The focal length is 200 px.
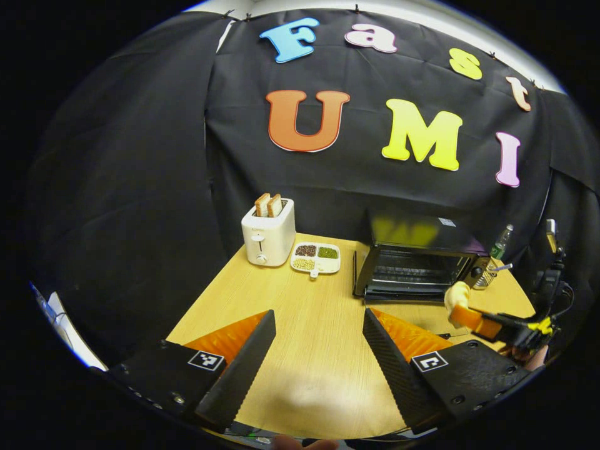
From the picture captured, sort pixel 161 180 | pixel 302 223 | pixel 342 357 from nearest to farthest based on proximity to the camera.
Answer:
pixel 342 357 → pixel 161 180 → pixel 302 223

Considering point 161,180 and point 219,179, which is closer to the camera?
point 161,180

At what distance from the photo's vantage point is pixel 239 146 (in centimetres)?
70.9

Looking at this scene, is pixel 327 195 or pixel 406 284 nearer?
pixel 406 284

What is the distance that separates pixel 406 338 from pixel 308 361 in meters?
0.332

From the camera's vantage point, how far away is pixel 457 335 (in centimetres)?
31.5

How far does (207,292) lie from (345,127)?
775 millimetres

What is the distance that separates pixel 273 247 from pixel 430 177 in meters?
0.693

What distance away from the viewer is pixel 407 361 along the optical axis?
2.60 inches

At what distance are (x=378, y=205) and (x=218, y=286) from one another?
0.679m

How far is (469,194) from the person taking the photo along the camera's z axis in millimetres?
651

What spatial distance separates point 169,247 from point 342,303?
66.9 centimetres

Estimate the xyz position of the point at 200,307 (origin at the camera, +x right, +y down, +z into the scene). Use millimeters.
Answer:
(-255, 228, 418)

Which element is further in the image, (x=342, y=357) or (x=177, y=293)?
(x=177, y=293)

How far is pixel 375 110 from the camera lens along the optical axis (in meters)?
0.618

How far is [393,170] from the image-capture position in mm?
711

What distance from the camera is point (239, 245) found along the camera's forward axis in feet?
3.082

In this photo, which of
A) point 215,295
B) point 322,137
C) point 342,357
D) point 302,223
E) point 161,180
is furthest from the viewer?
point 302,223

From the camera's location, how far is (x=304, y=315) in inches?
17.10

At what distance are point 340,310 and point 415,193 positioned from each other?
0.618 meters

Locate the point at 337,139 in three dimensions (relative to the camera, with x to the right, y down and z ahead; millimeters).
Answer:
(133, -374, 691)

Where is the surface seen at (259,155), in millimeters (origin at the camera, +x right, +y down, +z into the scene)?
(-167, -306, 734)

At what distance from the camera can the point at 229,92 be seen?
0.599 meters
